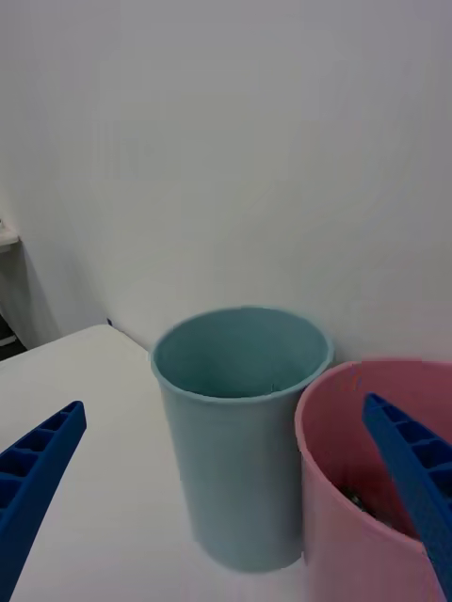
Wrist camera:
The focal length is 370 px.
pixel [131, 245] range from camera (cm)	68.3
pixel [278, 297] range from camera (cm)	43.4
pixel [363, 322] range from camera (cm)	35.5
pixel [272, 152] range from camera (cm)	36.9
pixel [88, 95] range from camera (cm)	62.2
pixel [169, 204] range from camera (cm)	54.3
